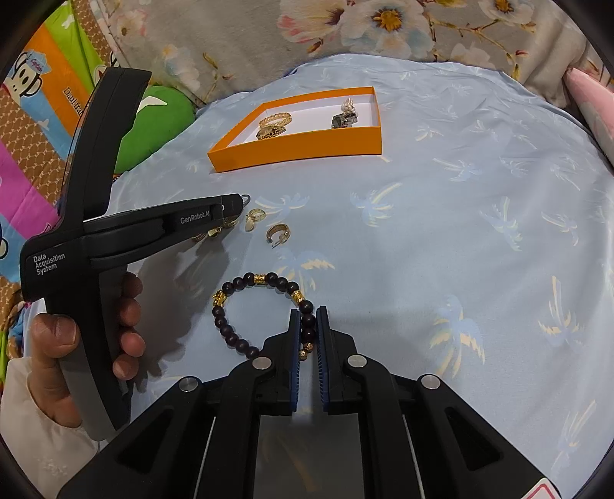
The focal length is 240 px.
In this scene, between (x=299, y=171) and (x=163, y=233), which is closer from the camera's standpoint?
(x=163, y=233)

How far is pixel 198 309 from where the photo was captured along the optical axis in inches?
5.92

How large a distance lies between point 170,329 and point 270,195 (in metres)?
0.14

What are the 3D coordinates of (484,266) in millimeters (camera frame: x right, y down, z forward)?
(110, 5, 119)

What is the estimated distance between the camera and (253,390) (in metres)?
0.07

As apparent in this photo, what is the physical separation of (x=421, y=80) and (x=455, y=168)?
0.31m

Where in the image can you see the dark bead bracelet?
(261, 307)

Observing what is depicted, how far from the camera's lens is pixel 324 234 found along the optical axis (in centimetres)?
16.6

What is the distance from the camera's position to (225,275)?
16.4 cm

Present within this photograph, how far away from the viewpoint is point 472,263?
12.3cm

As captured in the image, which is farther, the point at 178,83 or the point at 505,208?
the point at 178,83

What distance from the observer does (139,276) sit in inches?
7.55

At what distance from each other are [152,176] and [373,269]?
1.470ft

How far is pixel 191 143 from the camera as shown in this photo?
0.42 meters

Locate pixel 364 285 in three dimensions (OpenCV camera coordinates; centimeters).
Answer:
(3.2, 1.6, 13.4)

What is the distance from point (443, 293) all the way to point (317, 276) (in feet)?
0.25

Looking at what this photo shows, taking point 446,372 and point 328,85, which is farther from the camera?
point 328,85

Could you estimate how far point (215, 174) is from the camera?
0.906 feet
